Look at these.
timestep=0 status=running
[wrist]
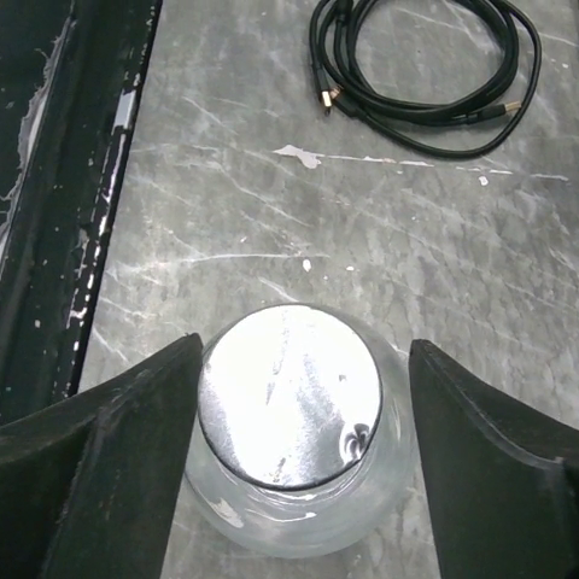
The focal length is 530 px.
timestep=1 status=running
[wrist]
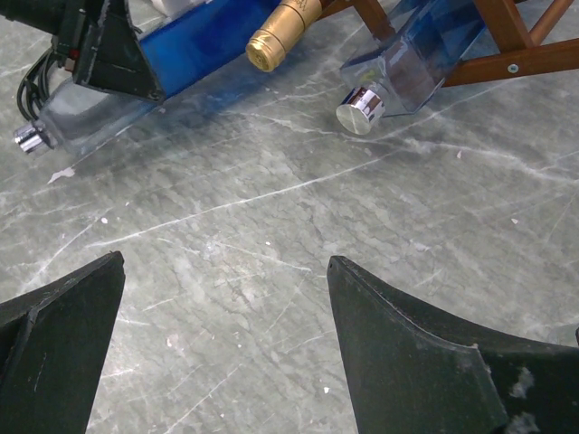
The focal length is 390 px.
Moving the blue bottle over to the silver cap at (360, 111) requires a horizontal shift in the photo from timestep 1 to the right.
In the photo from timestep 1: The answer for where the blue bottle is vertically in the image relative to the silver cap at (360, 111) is up.
